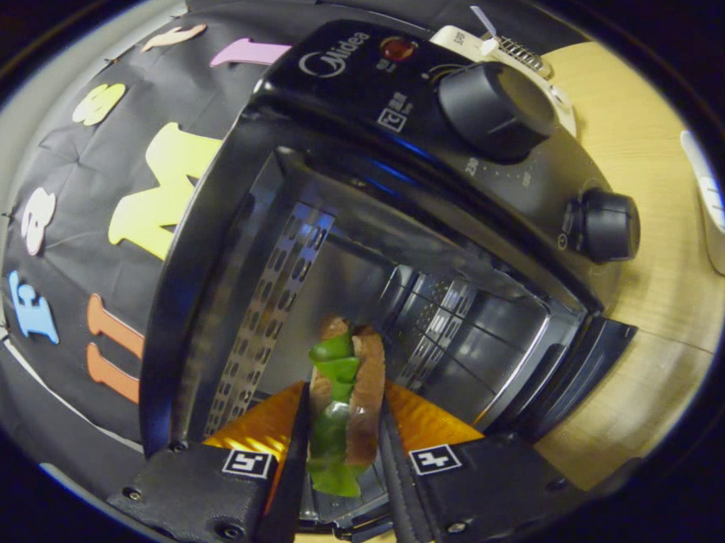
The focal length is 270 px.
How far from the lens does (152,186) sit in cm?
42.8

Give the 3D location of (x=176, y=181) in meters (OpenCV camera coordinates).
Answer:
(-0.395, -0.230, 0.440)

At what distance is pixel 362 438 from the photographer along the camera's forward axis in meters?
0.099

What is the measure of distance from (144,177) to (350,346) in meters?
0.649

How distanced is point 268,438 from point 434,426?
0.214 ft

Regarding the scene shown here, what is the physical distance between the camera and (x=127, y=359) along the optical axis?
1.337 ft

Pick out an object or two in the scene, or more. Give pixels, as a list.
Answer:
- oven (375, 75)

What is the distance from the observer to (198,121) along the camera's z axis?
0.433m

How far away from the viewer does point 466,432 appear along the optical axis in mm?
80

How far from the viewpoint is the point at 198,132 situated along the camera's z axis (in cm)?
43.7

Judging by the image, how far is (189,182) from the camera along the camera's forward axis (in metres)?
0.446

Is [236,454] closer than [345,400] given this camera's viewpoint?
Yes

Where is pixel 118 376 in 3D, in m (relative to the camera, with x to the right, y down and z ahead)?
(-0.587, 0.294, 0.387)

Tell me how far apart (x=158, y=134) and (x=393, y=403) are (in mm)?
745

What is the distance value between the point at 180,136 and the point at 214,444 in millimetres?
674

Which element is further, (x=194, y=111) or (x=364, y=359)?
(x=194, y=111)

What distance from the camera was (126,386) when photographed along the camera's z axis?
389 millimetres

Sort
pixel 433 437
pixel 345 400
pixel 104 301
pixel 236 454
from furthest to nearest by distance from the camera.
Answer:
pixel 104 301 → pixel 345 400 → pixel 433 437 → pixel 236 454
